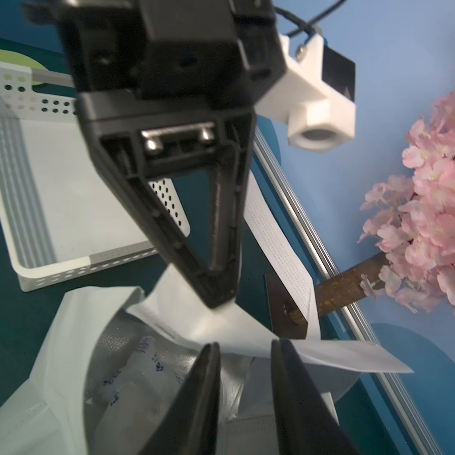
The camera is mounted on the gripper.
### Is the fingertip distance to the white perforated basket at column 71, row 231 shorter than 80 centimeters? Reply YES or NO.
YES.

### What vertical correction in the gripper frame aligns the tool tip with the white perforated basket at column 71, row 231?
Down by 10.1 centimeters.

